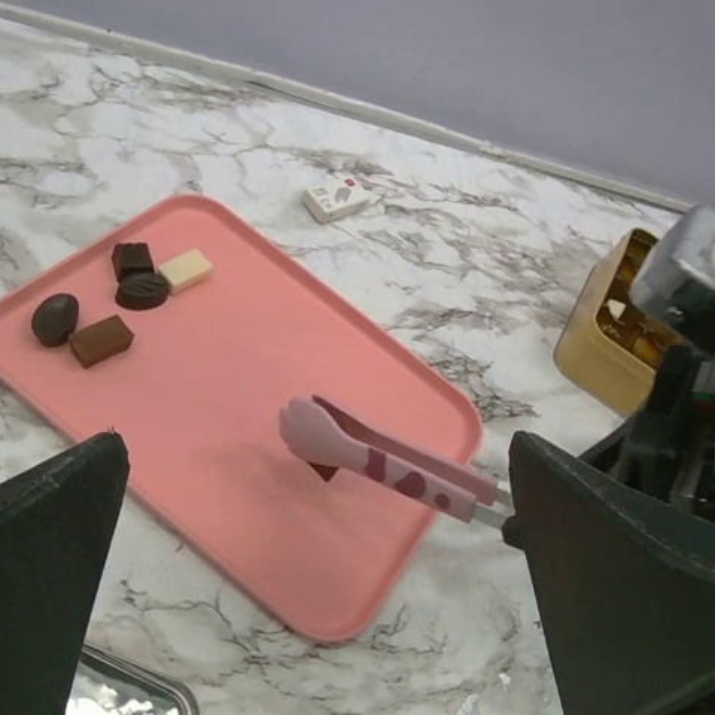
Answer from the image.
What sideways direction in this view does the pink tray near 255,341 need to be moved for it to be in line with the gripper?

right

In camera terms, the target is the pink tweezers near 334,443: what left/right, up/down and forward/back move should the pink tray near 255,341 make to get there? Use meters. Count right and up and forward as positive.

(+0.060, -0.060, -0.114)

